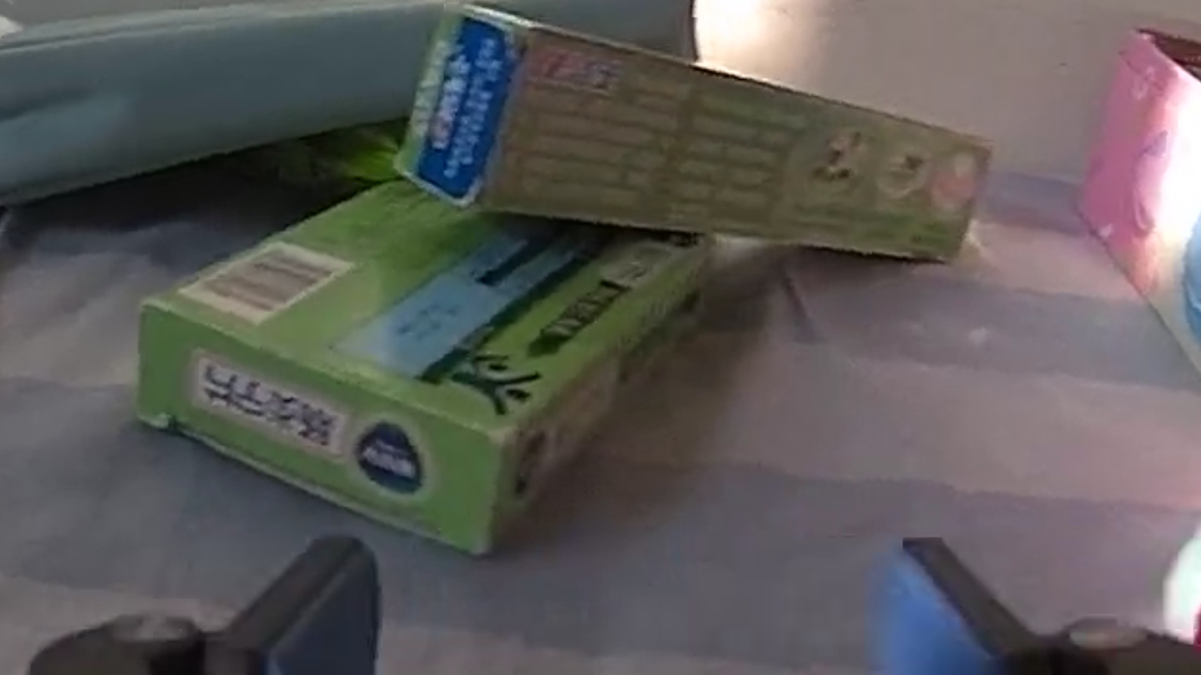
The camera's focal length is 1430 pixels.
Query: How wide does the hand have to open to take the green box seen at (524, 117)? Answer in mm. Roughly is fine. Spell it out.
Result: thirty-nine millimetres
Query: How far are the barcode seen at (280, 272) and the green box seen at (524, 117) from each other? Answer in mm. Roughly is fine. Spell it out.
Result: sixty millimetres
